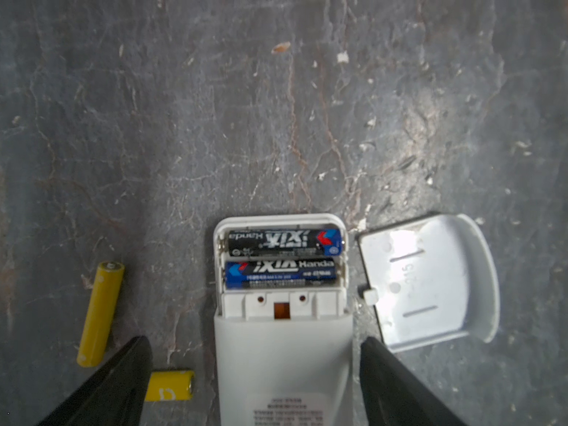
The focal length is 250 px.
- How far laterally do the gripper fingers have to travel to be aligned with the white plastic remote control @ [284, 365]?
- Right by 1.3 cm.
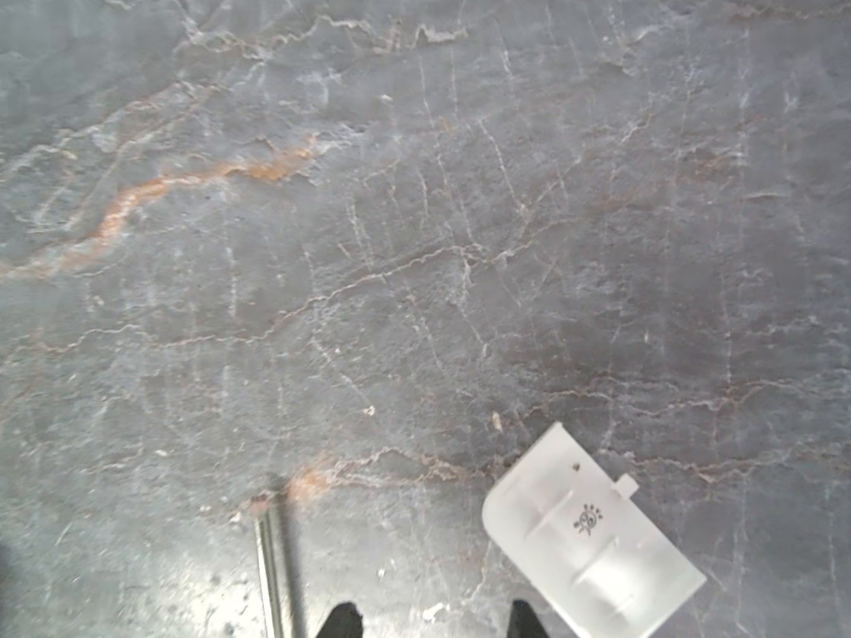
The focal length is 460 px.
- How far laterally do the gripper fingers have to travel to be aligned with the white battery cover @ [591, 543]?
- Right by 4.7 cm.
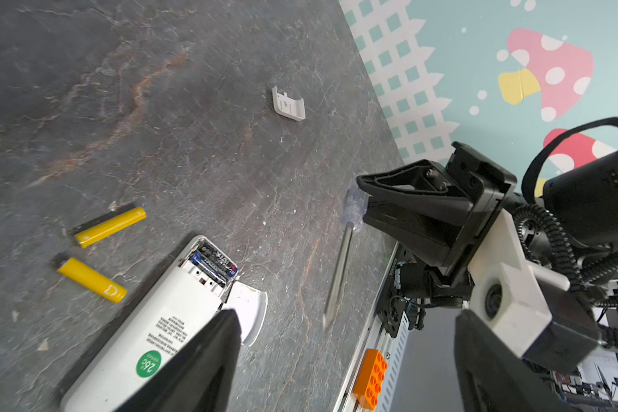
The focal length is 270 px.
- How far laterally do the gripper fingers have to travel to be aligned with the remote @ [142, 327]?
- Left by 14.7 cm.
